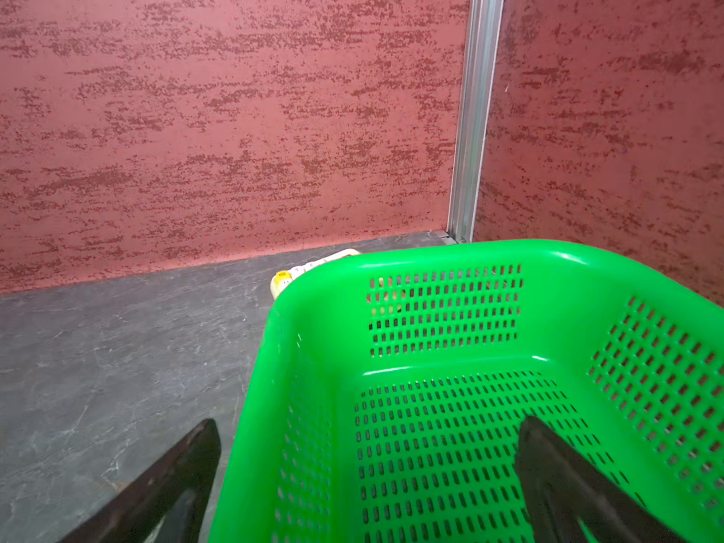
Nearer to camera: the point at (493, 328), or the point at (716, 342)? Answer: the point at (716, 342)
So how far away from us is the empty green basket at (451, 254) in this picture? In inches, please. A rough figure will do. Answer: 9 inches
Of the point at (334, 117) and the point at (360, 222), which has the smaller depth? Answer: the point at (334, 117)
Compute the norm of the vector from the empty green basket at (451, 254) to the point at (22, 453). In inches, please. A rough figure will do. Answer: 14 inches
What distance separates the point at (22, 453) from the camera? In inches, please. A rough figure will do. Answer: 9 inches
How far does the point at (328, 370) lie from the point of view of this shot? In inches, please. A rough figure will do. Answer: 9 inches
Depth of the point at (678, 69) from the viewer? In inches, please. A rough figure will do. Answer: 9 inches
